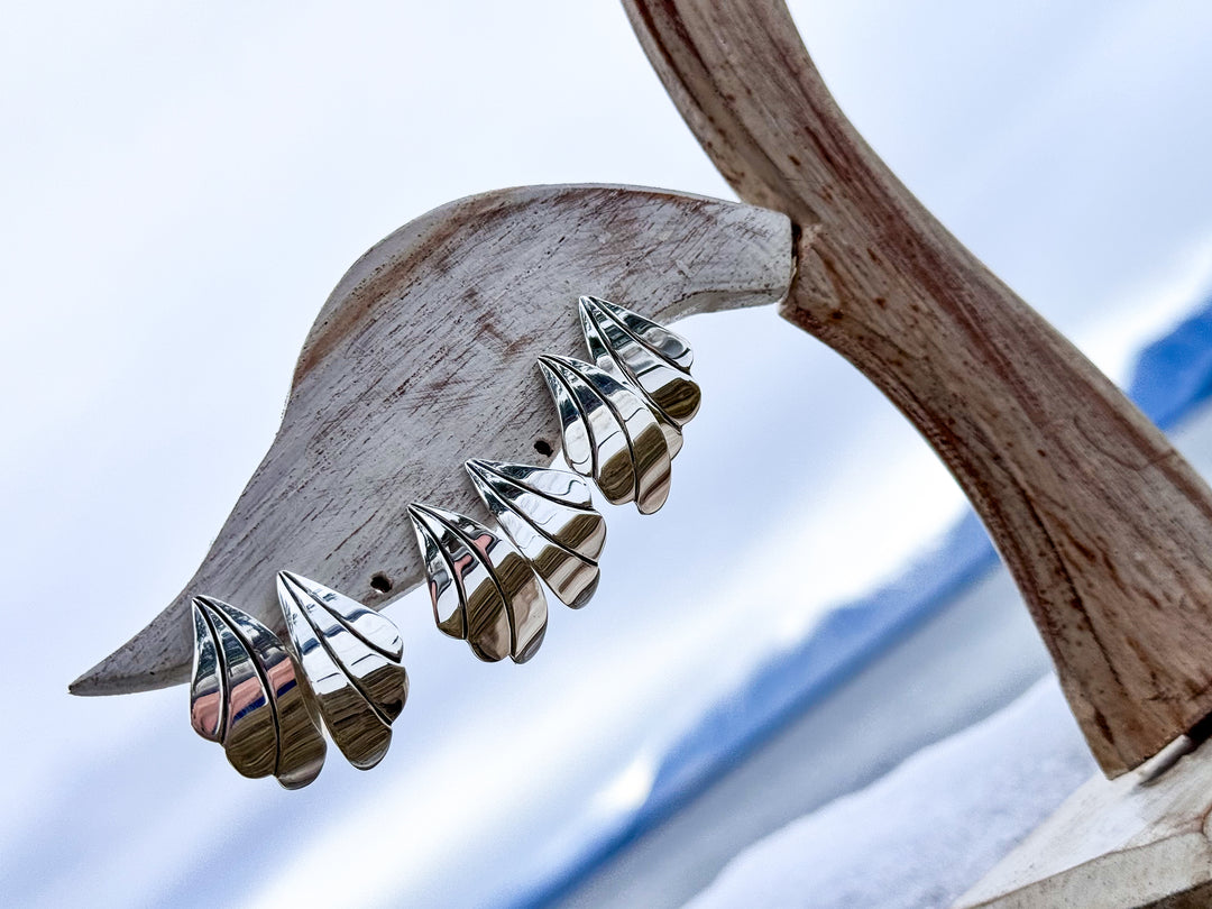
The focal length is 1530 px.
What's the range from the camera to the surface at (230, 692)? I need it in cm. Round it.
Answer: 19 centimeters
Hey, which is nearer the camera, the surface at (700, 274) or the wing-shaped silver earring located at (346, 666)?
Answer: the wing-shaped silver earring located at (346, 666)
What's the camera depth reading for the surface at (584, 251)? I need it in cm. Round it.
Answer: 22 centimeters
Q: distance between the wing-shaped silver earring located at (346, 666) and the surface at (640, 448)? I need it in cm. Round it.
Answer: 5 centimeters
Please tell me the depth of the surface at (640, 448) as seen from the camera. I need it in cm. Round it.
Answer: 21 centimeters
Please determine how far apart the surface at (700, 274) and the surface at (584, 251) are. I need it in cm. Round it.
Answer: 2 centimeters
